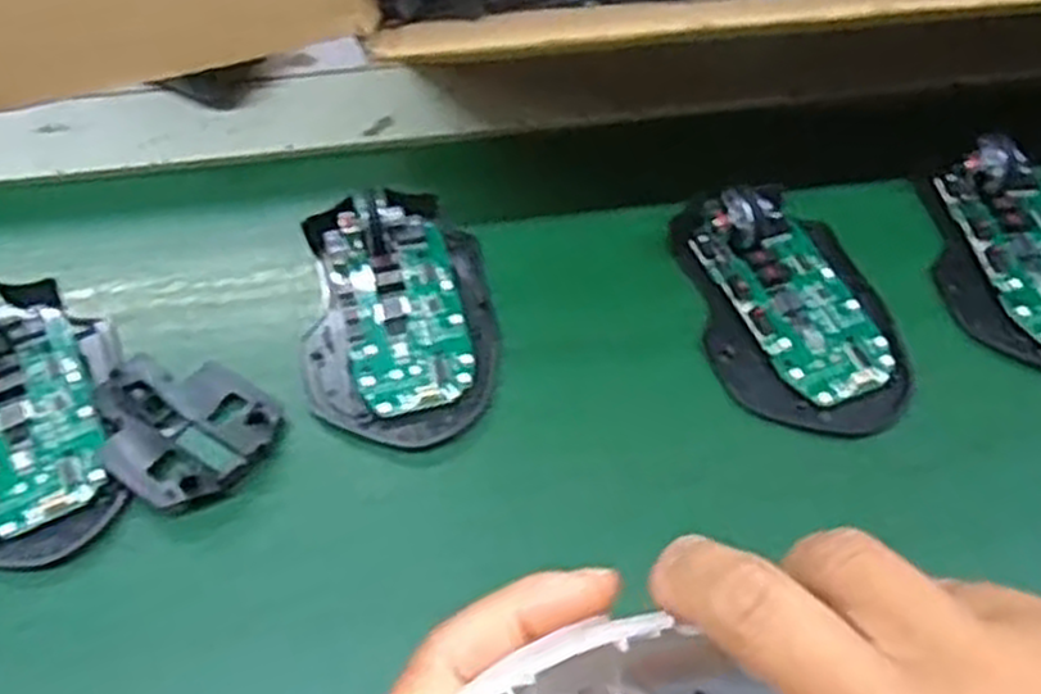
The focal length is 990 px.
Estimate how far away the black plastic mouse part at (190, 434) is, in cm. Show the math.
Opposite edges: (102, 418), (284, 418)
Physical size ≈ 6.5 cm
Size in pixels = 284 − 102 = 182 px
Distance = focal length × physical size ÷ size in pixels = 990 × 6.5 ÷ 182 = 35.4 cm
